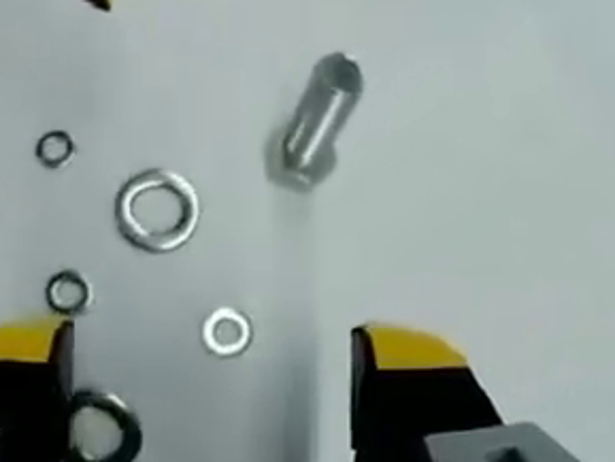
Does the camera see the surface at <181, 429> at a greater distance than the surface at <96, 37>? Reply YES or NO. NO
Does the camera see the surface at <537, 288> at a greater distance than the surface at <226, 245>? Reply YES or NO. YES
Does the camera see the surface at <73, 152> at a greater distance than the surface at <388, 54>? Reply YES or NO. NO
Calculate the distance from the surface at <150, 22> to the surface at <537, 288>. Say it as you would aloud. twenty-five centimetres
